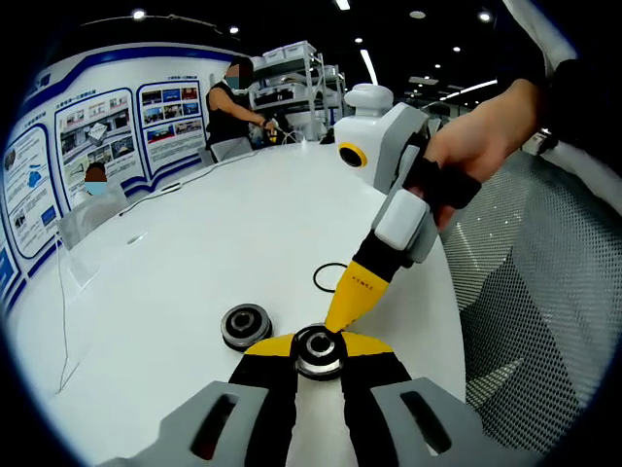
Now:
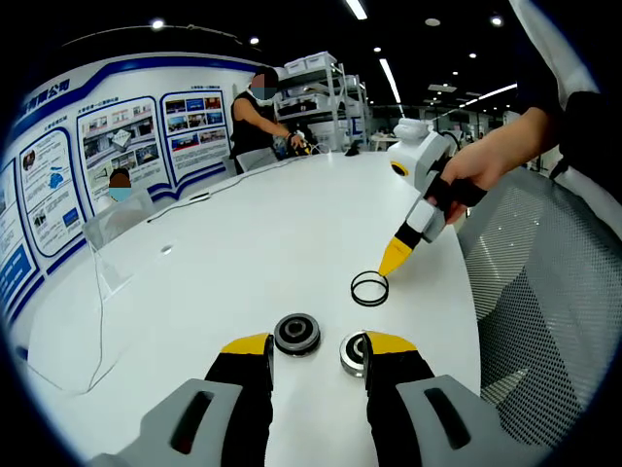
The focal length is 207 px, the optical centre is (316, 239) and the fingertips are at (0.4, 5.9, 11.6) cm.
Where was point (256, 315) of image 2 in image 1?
[217, 306]
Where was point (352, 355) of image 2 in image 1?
[305, 352]
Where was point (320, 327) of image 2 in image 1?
[272, 320]
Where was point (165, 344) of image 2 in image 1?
[125, 339]
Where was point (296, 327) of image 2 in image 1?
[243, 319]
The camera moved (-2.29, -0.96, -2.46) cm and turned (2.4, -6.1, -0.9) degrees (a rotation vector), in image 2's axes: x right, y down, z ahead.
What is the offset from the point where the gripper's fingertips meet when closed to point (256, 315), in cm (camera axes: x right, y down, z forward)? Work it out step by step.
Same point in image 1: (217, 306)
Lens distortion: too large to triangulate
Depth: about 21.9 cm
Right of the camera: about -6.9 cm
Down from the camera: about 8.7 cm
Offset = (right, down, depth) - fingertips = (-6.9, 8.7, 21.9) - (0.4, 5.9, 11.6) = (-7.3, 2.8, 10.3) cm
Between the fingers? no
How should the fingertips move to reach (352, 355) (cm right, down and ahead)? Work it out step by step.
Same point in image 1: (305, 352)
Lens distortion: too large to triangulate
Depth: about 14.5 cm
Right of the camera: about 2.9 cm
Down from the camera: about 9.2 cm
Offset = (right, down, depth) - fingertips = (2.9, 9.2, 14.5) - (0.4, 5.9, 11.6) = (2.5, 3.3, 2.9) cm
Between the fingers? no
